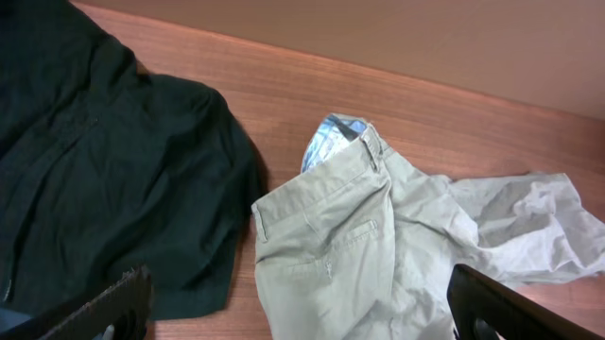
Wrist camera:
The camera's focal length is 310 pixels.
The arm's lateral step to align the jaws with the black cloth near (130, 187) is 176mm left.
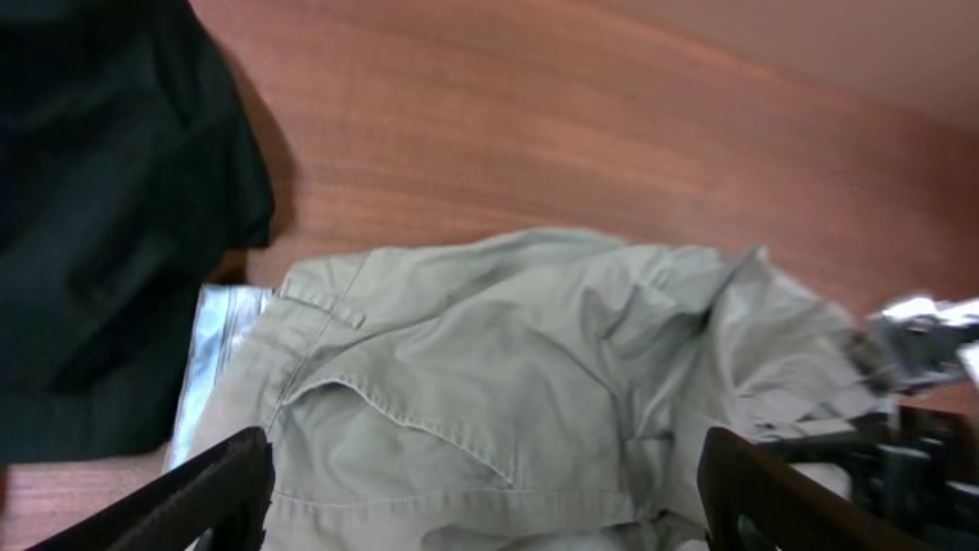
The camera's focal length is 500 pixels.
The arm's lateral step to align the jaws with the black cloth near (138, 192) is 172mm left.
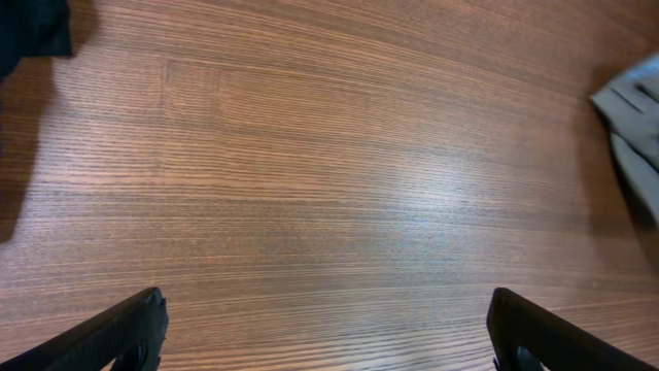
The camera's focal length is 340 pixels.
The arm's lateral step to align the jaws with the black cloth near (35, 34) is 178mm left.
